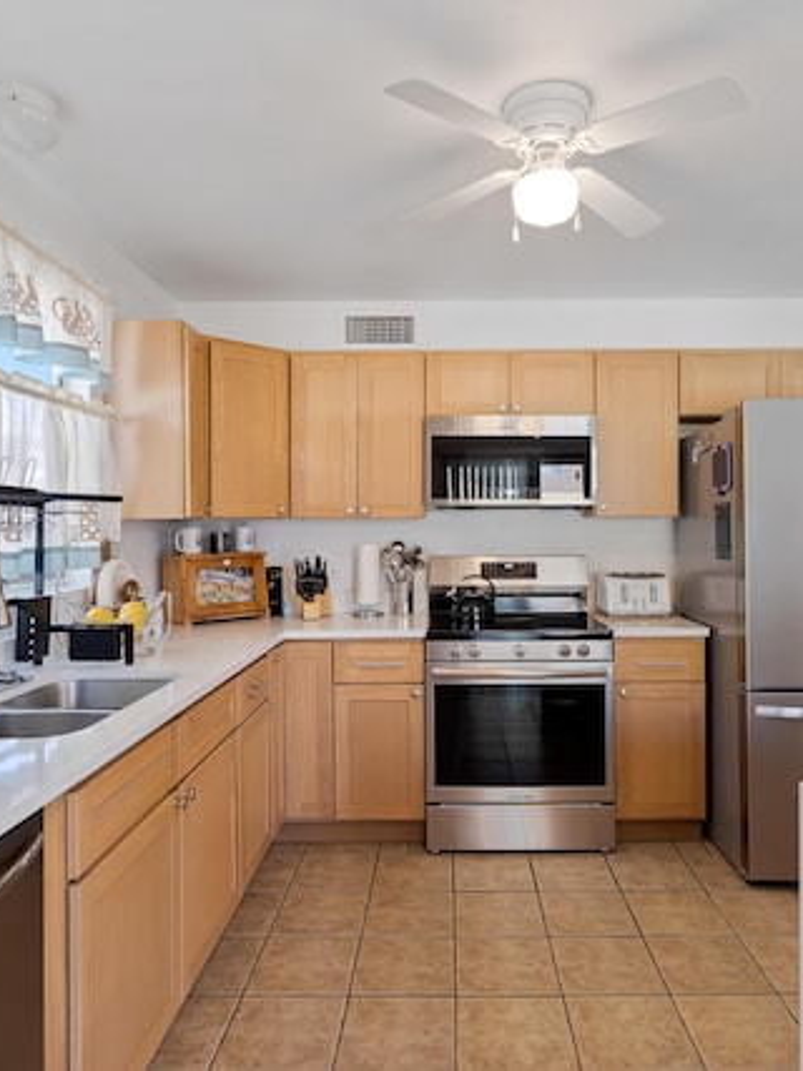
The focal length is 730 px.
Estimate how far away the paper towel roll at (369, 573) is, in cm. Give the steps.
Edge pixels: (369, 543), (369, 610)
Physical size ≈ 33.7 cm
Apparent size = 610 − 543 = 67 px
Distance from the camera = focal length × physical size ÷ apparent size = 730 × 33.7 ÷ 67 = 367.2 cm
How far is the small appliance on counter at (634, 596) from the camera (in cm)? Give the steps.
Edge pixels: (596, 592), (672, 592)
Physical size ≈ 36.6 cm
Apparent size = 672 − 596 = 76 px
Distance from the camera = focal length × physical size ÷ apparent size = 730 × 36.6 ÷ 76 = 351.6 cm
